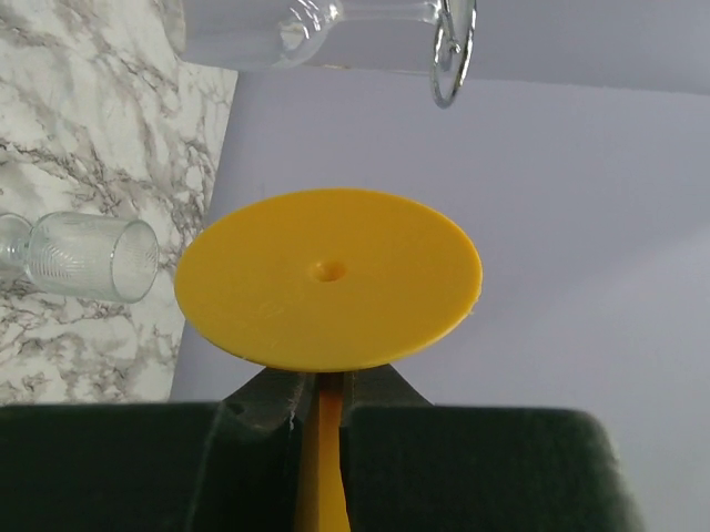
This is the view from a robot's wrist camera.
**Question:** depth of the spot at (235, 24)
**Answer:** 28.2 centimetres or so.

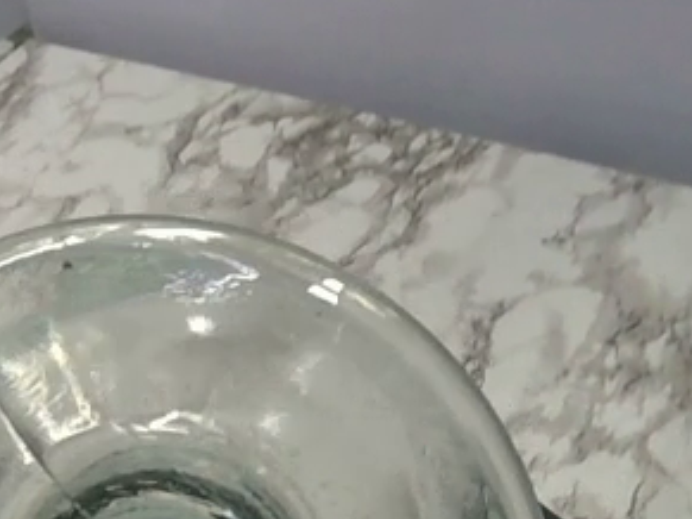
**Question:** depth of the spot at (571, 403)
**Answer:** 50.6 centimetres or so.

